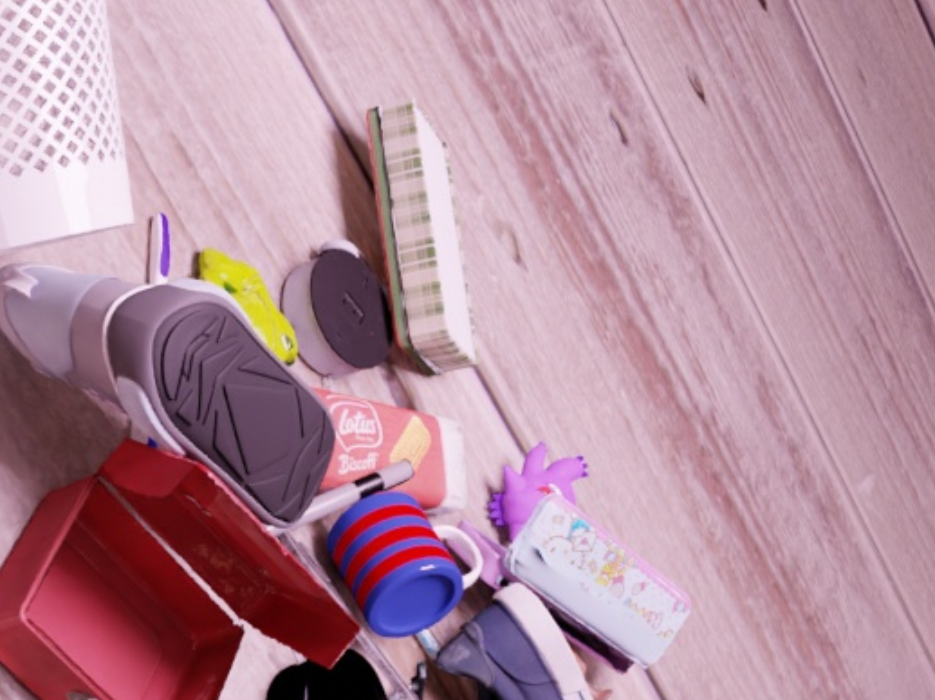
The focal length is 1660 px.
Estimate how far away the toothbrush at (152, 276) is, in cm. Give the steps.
Edge pixels: (159, 213), (151, 444)
Actual size across the view ≈ 15.5 cm
Size in the image = √((159 - 151)² + (444 - 213)²) = 231 px
Distance from the camera = focal length × actual size / size in the image = 1660 × 15.5 / 231 = 111.4 cm
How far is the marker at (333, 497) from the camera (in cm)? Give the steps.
Edge pixels: (268, 528), (414, 467)
Actual size across the view ≈ 11.3 cm
Size in the image = √((414 - 268)² + (528 - 467)²) = 158 px
Distance from the camera = focal length × actual size / size in the image = 1660 × 11.3 / 158 = 118.7 cm
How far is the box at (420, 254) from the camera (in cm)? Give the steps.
Edge pixels: (401, 104), (439, 374)
Actual size across the view ≈ 22.0 cm
Size in the image = √((439 - 401)² + (374 - 104)²) = 273 px
Distance from the camera = focal length × actual size / size in the image = 1660 × 22.0 / 273 = 133.8 cm
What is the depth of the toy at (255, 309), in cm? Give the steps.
Edge pixels: (195, 253), (299, 356)
Actual size across the view ≈ 10.4 cm
Size in the image = √((299 - 195)² + (356 - 253)²) = 146 px
Distance from the camera = focal length × actual size / size in the image = 1660 × 10.4 / 146 = 118.2 cm
